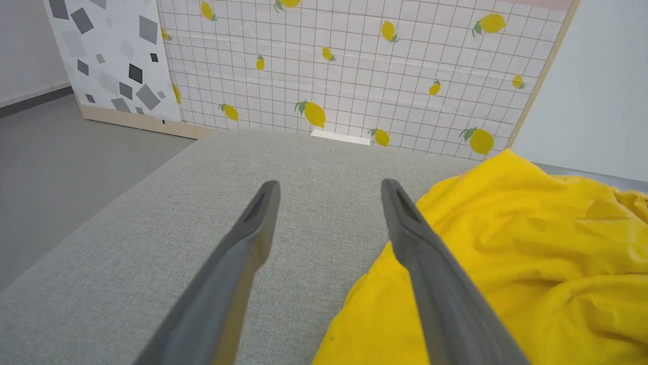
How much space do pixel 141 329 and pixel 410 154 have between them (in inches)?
15.66

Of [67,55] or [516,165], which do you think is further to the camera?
[67,55]

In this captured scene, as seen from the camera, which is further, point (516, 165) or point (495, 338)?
point (516, 165)

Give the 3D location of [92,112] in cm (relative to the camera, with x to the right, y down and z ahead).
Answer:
(-108.5, -32.7, 114.5)

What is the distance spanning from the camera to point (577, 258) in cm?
22.7

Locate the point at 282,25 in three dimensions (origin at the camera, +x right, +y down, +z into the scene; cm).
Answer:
(-13.2, -49.5, 78.0)

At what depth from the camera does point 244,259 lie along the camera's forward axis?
2.97 inches

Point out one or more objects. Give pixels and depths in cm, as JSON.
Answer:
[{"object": "lemon-print tiled panel", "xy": [353, 57], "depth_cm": 79.8}, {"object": "garment", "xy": [539, 265], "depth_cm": 22.6}]

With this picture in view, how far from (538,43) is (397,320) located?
886 millimetres

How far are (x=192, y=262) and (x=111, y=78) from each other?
1.205 m

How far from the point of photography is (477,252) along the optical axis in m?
0.240

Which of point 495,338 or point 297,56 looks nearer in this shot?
point 495,338

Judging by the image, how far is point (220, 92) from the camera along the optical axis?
0.958m

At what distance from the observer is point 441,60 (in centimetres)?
75.6

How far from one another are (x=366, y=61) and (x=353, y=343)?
802 mm

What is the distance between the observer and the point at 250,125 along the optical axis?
3.230ft

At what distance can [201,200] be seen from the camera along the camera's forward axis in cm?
29.8

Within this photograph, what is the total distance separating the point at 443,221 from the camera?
268mm
